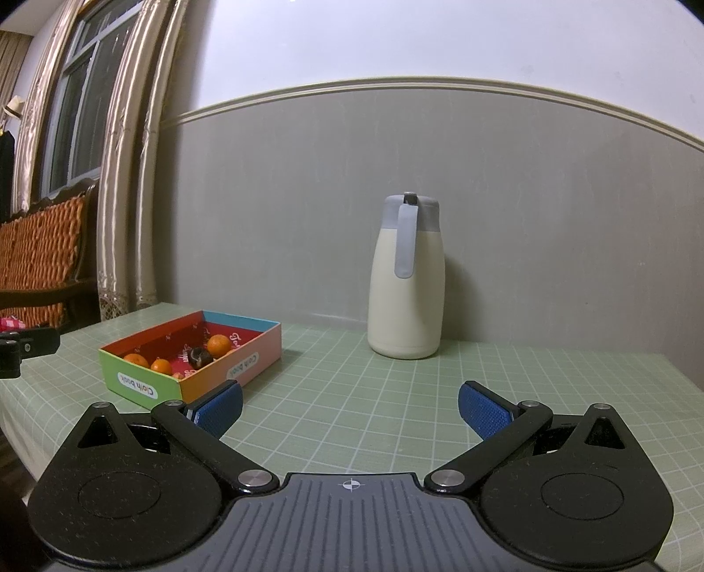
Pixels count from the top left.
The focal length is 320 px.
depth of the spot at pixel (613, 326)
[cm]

About 54.5 cm

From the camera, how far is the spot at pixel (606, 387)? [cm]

About 39.6 cm

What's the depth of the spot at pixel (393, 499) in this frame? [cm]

About 5.2 cm

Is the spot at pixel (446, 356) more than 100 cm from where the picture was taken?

Nope

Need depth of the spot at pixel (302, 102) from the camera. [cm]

About 66.1 cm

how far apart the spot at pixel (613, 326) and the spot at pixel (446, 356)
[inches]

About 15.9 in

